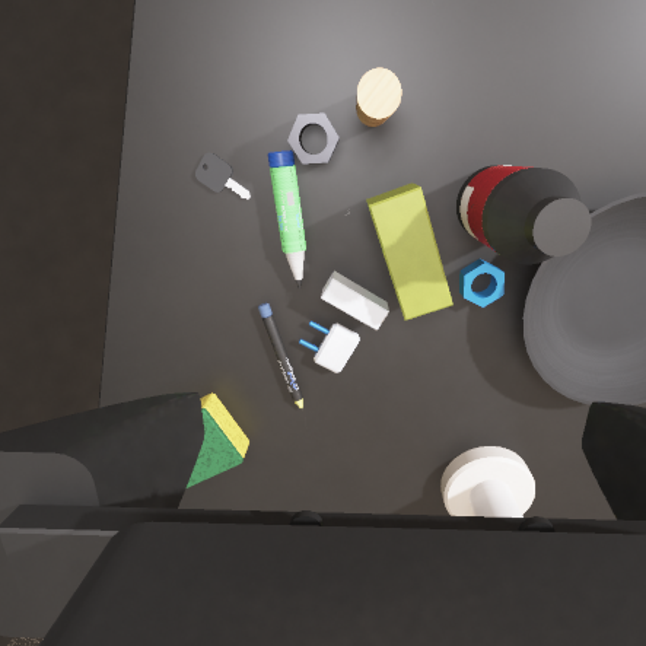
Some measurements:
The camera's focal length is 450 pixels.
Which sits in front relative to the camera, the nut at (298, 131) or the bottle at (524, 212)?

The bottle.

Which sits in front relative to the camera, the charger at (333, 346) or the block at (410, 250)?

The block.

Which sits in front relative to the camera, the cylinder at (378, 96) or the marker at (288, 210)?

The cylinder.

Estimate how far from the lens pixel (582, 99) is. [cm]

32.3 cm.

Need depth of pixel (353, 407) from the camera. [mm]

421 mm.

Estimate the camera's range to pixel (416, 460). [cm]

43.8 cm.

